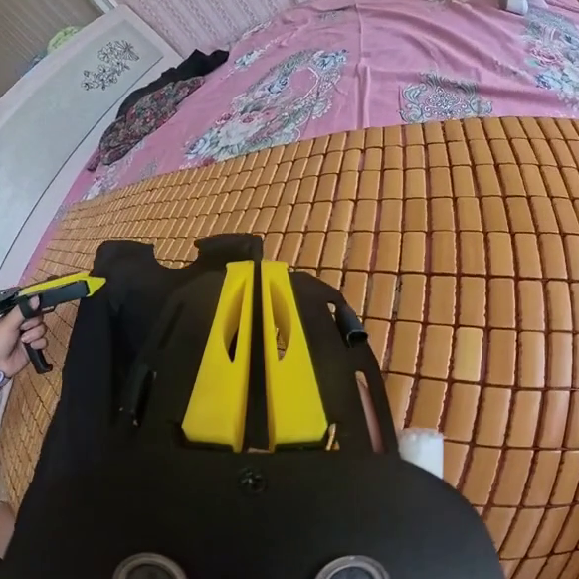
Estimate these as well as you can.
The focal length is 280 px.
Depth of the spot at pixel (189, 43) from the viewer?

Around 104.6 centimetres

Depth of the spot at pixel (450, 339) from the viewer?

Around 17.6 centimetres

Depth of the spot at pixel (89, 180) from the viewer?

Around 80.5 centimetres

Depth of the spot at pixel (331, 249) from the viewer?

Around 24.5 centimetres

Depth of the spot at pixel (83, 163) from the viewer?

Around 87.2 centimetres

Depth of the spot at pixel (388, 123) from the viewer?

Around 28.3 centimetres

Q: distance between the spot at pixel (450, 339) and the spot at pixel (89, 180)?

Around 113.5 centimetres

